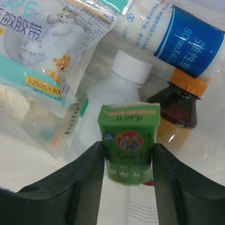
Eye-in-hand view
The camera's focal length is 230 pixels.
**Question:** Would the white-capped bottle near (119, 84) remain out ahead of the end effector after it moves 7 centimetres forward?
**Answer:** Nope.

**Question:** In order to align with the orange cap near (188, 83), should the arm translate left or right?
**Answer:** Right.

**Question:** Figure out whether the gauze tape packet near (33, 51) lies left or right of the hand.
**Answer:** Left.

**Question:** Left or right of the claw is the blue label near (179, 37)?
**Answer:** Right.

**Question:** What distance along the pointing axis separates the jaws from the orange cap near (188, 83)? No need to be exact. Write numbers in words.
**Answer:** Four centimetres.

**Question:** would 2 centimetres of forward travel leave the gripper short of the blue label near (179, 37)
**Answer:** Yep.

